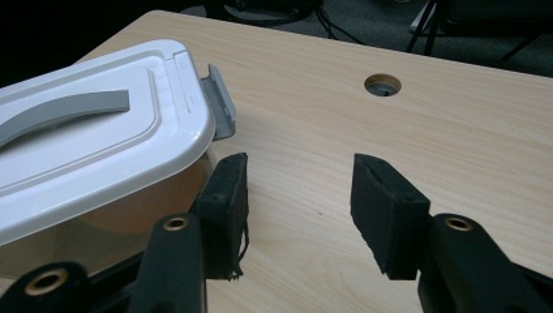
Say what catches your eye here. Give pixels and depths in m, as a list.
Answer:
- grey latch [221,102]: 0.257 m

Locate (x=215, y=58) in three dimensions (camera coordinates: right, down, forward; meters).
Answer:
(-0.102, -0.170, 0.485)

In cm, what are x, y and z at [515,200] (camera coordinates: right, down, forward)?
(23.8, 4.3, 27.8)

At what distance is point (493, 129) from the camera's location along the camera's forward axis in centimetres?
33.1

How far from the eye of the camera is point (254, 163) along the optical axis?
1.123ft

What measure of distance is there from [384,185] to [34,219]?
0.20 meters

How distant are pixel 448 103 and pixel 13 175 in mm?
445

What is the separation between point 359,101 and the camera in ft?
1.26

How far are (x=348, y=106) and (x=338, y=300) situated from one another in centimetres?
24.0

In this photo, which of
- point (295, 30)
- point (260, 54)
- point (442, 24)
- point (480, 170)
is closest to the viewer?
point (480, 170)

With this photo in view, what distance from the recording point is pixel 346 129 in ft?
1.17

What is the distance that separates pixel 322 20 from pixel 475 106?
1528 mm

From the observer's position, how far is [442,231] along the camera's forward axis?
66 mm

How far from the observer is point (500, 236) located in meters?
0.26

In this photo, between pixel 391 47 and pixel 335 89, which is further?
pixel 391 47

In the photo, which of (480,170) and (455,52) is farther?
(455,52)

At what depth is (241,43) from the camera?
19.79 inches

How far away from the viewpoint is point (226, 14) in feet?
5.51
